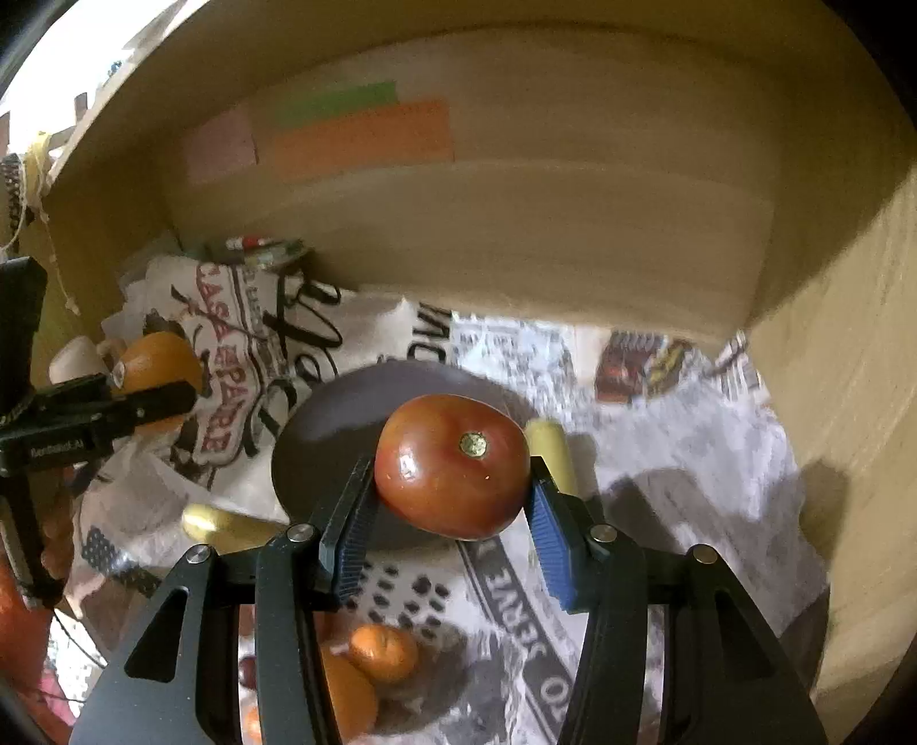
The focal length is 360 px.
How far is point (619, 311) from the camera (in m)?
0.33
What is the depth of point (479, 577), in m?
0.20
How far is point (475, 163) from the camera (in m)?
0.28
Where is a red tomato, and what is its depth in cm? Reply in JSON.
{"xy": [450, 459], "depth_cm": 9.5}
